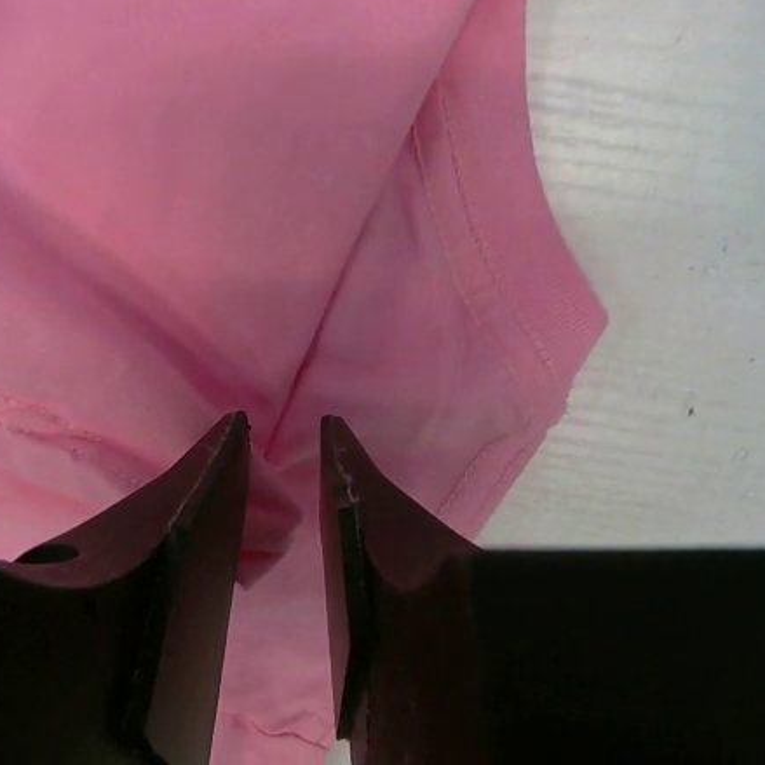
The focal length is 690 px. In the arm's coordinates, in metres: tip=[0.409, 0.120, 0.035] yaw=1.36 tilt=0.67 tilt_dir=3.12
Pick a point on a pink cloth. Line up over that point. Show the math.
Pink cloth: at (98, 190)
Where the gripper would land: (293, 411)
Gap right in the picture ≈ -0.044 m
Gap up in the picture ≈ 0.051 m
Picture right, in the arm's axes = (cos(yaw), sin(yaw)) = (cos(1.36), sin(1.36)) = (0.209, 0.978)
Picture up, in the arm's axes = (-sin(yaw), cos(yaw)) = (-0.978, 0.209)
Move = gap right * picture right + gap up * picture up = -0.044 * (0.209, 0.978) + 0.051 * (-0.978, 0.209) = (-0.059, -0.032) m
New position = tip + move = (0.409, 0.120) + (-0.059, -0.032) = (0.350, 0.088) m
Distance to move = sqrt((-0.059)^2 + (-0.032)^2) = 0.067 m
Lined up already (within 0.02 m)? 0.067 >= 0.02, so no
